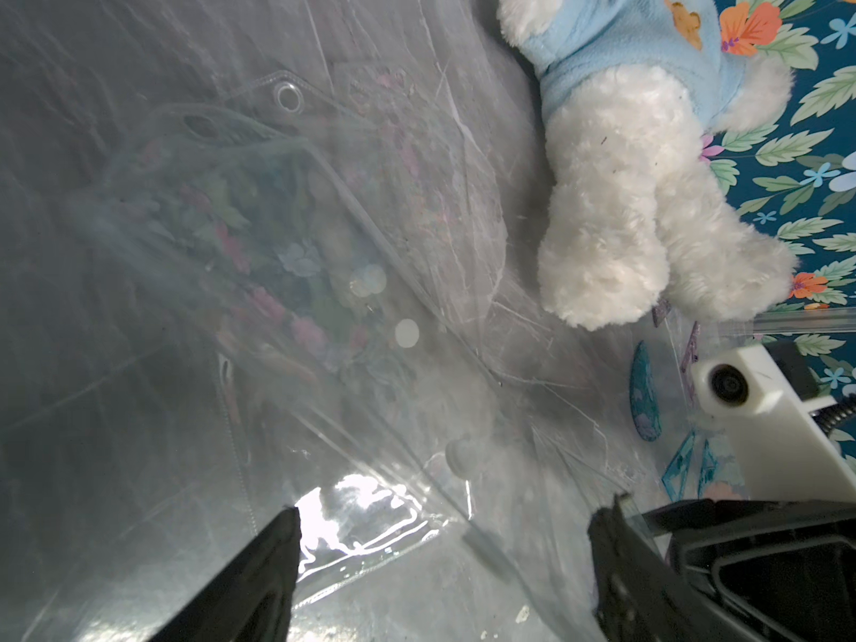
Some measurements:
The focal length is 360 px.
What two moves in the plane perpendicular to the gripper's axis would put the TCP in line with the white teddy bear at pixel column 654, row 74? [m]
0.116 meters to the right, then 0.115 meters up
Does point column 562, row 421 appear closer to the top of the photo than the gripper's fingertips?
yes
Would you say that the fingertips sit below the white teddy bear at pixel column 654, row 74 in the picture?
yes
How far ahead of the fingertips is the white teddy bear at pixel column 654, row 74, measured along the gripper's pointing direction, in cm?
18.2 centimeters
